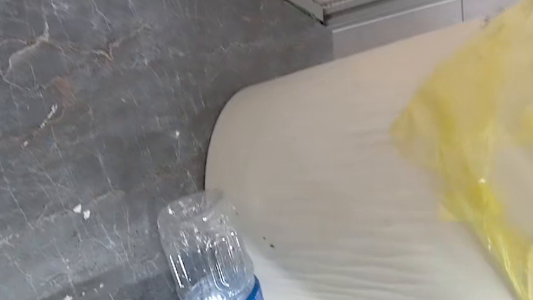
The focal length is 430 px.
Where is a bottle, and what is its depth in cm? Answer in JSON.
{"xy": [208, 257], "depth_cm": 30.3}
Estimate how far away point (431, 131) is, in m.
0.265
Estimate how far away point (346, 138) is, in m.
0.304
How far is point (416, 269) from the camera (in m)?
0.285
